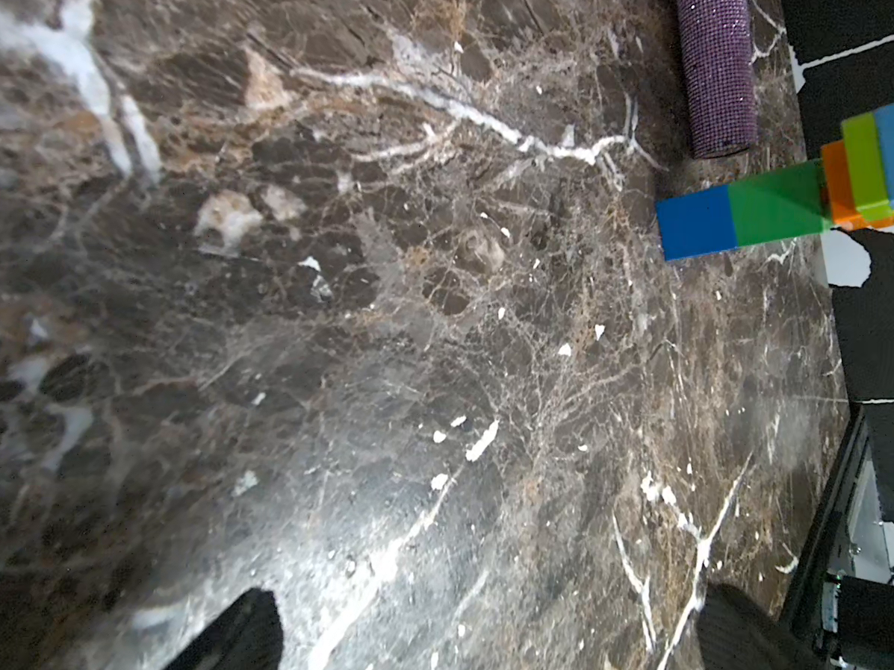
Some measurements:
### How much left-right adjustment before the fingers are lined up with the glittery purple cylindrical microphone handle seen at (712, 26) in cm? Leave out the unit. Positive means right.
13.9

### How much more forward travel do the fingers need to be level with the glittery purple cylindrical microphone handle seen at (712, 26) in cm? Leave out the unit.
28.1

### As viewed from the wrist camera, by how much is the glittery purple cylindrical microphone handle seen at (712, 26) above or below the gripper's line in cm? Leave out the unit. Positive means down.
-10.1

